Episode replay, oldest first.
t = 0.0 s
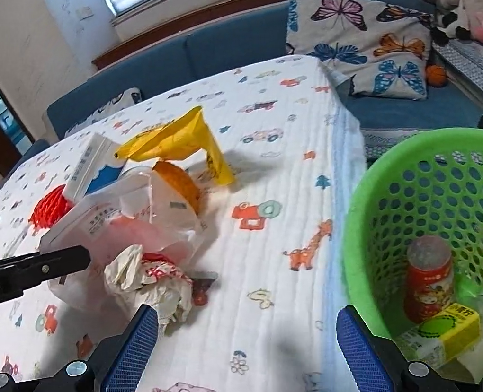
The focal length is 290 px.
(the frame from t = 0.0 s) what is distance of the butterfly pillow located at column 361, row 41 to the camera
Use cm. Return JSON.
{"result_cm": 93.4}
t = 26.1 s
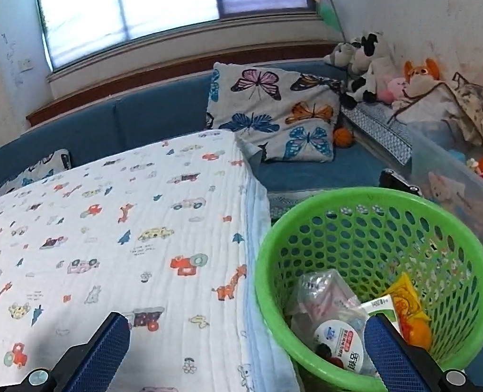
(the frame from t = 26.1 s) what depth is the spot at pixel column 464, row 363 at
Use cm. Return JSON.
{"result_cm": 15.8}
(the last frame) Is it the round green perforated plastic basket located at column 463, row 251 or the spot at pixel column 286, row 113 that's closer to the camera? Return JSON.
{"result": "round green perforated plastic basket located at column 463, row 251"}
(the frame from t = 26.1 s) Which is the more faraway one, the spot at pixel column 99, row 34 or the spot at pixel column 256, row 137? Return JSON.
{"result": "spot at pixel column 99, row 34"}
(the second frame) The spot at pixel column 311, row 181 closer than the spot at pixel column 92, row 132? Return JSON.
{"result": true}
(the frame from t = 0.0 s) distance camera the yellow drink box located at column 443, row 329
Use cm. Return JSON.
{"result_cm": 23.5}
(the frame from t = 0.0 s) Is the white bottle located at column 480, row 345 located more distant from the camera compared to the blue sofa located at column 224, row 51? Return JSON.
{"result": false}
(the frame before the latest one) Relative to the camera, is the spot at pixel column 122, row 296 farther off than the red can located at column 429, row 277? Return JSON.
{"result": false}
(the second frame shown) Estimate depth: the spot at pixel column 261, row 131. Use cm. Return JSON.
{"result_cm": 120.4}
